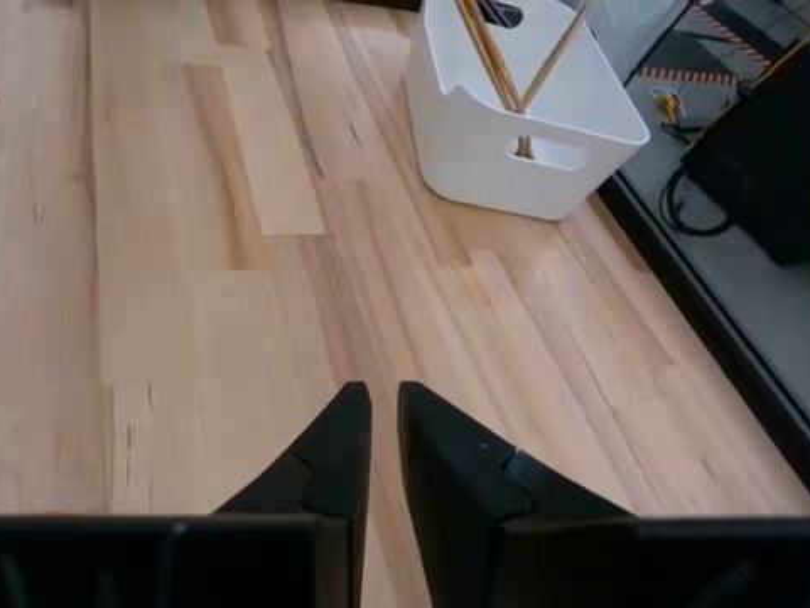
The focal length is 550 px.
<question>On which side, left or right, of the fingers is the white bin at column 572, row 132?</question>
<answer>Easy: right.</answer>
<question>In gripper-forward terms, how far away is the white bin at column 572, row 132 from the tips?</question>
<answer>Approx. 26.5 centimetres.</answer>
